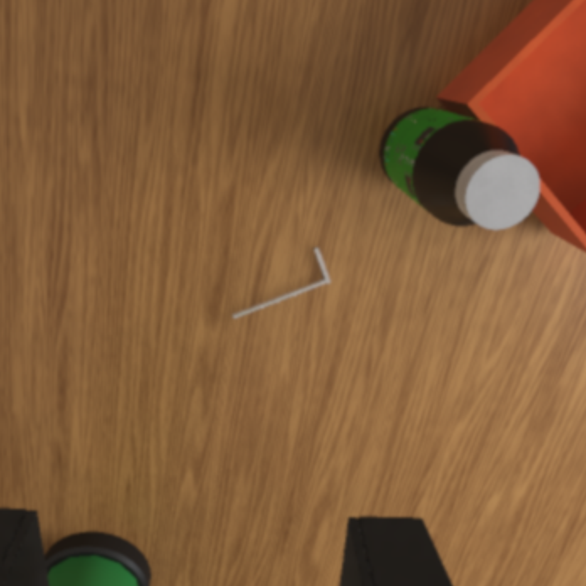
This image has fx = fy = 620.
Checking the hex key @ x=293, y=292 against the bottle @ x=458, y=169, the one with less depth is the bottle.
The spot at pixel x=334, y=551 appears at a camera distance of 0.491 metres.
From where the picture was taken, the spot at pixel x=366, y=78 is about 0.371 metres away.
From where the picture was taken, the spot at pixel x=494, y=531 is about 0.496 metres away.
